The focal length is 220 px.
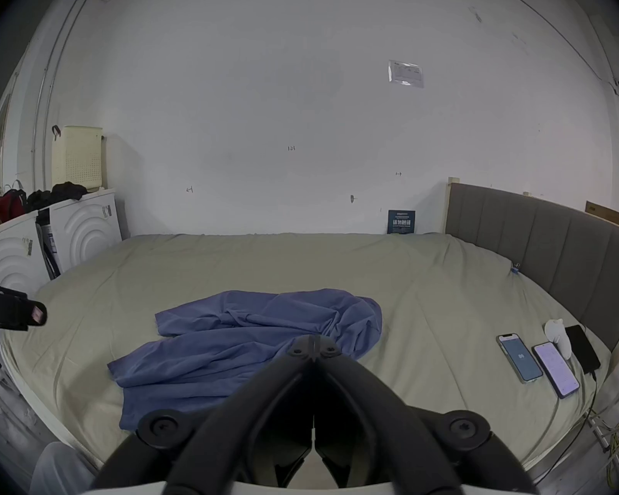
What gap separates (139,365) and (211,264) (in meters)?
0.510

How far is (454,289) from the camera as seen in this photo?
0.555 meters

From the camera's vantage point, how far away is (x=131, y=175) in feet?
3.821

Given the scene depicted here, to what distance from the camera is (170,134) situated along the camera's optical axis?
1.086 m

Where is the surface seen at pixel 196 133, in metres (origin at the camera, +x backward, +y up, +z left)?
(-1.092, 0.683, 0.688)

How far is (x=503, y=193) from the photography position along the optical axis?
0.654 meters

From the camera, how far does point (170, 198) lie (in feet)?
4.003

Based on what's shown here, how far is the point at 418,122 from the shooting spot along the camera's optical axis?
3.423 feet

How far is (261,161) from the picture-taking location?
1148mm

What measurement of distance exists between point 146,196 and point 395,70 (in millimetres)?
1791

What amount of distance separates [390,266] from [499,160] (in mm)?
1295

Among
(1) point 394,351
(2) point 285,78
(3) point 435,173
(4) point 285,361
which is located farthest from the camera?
(3) point 435,173

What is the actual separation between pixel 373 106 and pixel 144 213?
163.7 cm

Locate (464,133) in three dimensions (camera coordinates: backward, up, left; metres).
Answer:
(-1.034, 0.725, -0.981)

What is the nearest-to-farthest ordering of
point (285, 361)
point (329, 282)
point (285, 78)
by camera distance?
point (285, 361) < point (329, 282) < point (285, 78)

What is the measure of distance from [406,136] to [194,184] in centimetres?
130.0

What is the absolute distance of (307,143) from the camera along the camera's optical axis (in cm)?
111.4

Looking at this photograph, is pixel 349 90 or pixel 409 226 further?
pixel 409 226

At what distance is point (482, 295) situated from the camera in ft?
1.640

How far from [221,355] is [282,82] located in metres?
1.297

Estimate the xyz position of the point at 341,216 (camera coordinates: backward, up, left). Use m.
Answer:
(-1.241, 0.176, -0.187)

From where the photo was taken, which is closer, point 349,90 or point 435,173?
point 349,90

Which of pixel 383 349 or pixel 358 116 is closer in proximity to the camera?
pixel 383 349
